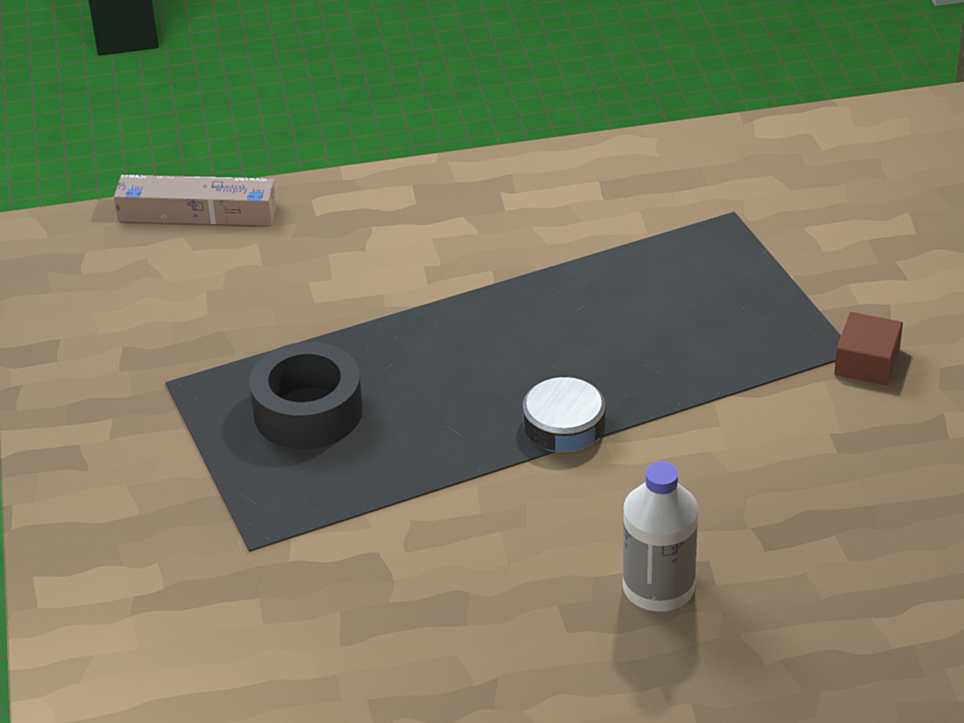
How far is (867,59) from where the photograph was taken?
414.9 centimetres

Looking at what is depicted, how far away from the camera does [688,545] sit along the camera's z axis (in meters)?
2.161

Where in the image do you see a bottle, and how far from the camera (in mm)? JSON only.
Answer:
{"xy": [659, 541], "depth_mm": 2145}

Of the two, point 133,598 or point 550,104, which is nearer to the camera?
point 133,598

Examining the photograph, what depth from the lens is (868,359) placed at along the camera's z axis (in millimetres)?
2422

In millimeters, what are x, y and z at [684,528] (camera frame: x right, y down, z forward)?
(188, 156, 2143)

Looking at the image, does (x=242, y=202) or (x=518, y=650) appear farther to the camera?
(x=242, y=202)

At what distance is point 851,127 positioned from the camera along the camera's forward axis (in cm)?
278.8

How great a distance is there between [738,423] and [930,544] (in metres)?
0.249

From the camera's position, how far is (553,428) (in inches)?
92.55

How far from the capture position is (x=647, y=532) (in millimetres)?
2141

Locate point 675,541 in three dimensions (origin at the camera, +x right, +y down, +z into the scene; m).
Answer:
(0.180, 0.168, 2.147)

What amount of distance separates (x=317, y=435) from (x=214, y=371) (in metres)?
0.172

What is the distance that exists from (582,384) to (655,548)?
0.966 feet

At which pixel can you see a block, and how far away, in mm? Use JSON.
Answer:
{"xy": [868, 348], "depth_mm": 2424}

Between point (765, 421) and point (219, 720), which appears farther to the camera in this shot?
point (765, 421)

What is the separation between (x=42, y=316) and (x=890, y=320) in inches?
36.61

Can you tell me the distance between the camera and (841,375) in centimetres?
244.8

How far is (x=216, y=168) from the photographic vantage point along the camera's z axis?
3963 millimetres
